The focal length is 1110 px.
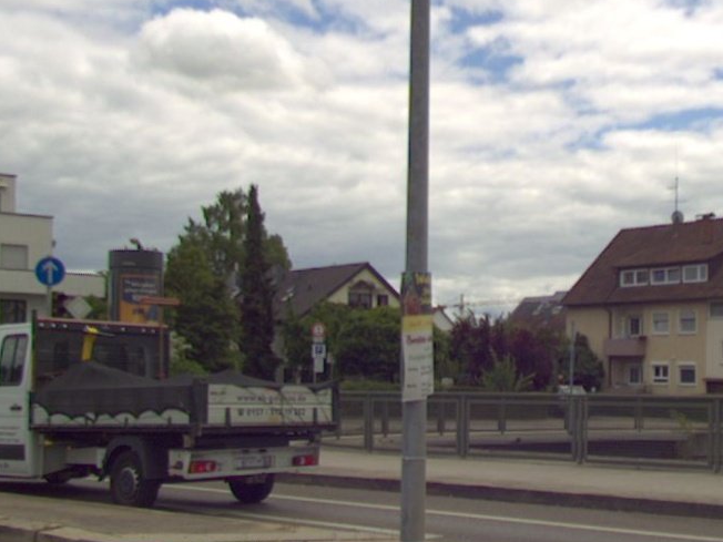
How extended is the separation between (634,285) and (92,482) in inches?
2062

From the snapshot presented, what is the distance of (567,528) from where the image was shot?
11513mm

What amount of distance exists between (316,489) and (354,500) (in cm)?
302

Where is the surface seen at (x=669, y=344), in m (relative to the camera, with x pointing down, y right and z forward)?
(3.89, 17.01, 59.39)

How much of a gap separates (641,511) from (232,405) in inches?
197

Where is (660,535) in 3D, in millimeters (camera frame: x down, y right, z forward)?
(2571, 2984, 10665)

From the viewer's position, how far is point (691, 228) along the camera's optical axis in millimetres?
64854

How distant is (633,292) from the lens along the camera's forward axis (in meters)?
62.0

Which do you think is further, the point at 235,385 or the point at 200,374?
the point at 200,374

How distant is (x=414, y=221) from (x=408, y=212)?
74 millimetres

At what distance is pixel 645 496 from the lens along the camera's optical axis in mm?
13219

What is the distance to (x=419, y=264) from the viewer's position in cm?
739

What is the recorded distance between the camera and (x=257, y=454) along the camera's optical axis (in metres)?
11.8

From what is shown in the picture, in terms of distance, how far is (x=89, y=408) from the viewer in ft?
42.8

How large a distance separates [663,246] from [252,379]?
183 ft

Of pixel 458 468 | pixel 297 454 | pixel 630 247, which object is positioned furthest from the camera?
pixel 630 247

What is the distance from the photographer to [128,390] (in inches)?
509

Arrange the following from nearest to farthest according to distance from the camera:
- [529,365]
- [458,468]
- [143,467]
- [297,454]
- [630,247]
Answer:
[297,454], [143,467], [458,468], [529,365], [630,247]

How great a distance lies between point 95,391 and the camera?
13.1 m

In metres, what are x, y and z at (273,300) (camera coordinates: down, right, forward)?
(2.17, -6.06, 79.78)

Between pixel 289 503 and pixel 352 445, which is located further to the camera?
pixel 289 503

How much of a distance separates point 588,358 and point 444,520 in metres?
51.7

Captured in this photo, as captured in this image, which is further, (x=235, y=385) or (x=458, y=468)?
(x=458, y=468)
